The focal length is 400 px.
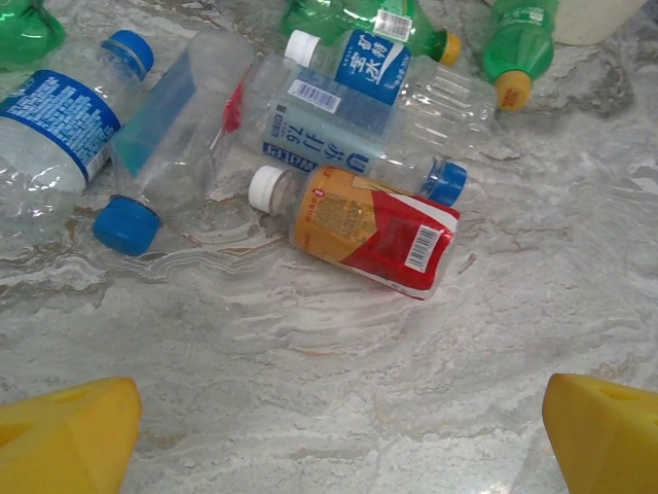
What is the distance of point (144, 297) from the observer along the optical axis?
240mm

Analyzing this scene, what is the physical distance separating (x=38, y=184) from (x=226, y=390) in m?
0.149

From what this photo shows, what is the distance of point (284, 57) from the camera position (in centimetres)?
27.4

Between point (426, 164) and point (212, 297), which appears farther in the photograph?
point (426, 164)

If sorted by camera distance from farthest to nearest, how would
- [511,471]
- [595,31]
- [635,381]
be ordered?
[595,31]
[635,381]
[511,471]

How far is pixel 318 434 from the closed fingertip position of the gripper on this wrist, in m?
0.156

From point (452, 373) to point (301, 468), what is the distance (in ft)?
0.369

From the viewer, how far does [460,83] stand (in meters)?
0.296

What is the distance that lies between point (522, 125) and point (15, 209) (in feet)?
1.317

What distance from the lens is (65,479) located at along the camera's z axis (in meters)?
0.070

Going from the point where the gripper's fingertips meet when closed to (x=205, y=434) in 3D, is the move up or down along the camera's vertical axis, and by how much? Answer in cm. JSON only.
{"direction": "down", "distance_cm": 6.6}

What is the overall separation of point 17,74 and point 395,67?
26.6 cm

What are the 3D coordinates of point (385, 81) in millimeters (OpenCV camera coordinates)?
(36, -118, 285)

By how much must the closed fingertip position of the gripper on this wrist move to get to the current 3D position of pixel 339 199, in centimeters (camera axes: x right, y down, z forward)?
(0.2, -6.3, 14.1)

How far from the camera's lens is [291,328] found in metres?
0.252

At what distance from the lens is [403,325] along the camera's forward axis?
271 mm

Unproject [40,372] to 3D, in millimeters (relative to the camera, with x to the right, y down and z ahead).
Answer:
(-156, 66, 212)

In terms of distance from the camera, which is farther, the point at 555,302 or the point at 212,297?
the point at 555,302

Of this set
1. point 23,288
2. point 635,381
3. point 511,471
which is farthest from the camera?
point 635,381

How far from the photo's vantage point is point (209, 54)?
260 mm

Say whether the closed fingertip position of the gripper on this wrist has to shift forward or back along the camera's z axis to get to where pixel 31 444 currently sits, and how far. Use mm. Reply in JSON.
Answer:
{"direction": "back", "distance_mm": 30}

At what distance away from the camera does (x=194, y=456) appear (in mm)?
212

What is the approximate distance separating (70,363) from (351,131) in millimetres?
210

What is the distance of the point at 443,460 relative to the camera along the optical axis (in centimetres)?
24.0

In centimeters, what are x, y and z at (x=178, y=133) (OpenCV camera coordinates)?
(-9.1, -6.6, 23.4)

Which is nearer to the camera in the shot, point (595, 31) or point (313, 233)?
point (313, 233)

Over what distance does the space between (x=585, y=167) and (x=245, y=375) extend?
1.178 ft
